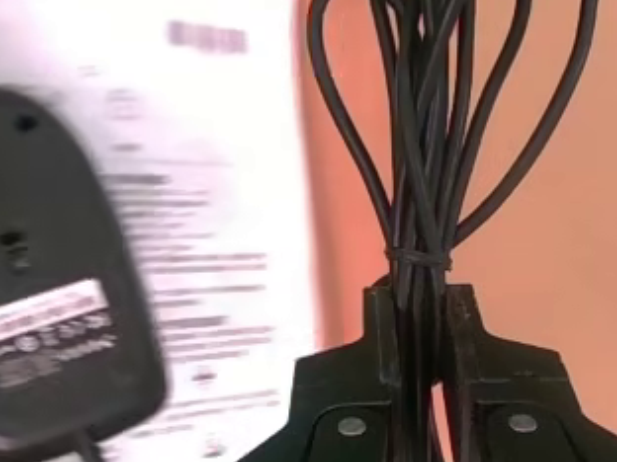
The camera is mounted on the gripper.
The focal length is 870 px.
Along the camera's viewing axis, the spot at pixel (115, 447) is 0.28 m out.
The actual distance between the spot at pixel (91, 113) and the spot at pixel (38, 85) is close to 0.02 m.
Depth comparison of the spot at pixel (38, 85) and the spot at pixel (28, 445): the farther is the spot at pixel (38, 85).
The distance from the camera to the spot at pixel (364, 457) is 0.10 m.
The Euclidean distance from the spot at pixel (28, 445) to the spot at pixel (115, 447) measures 0.04 m.
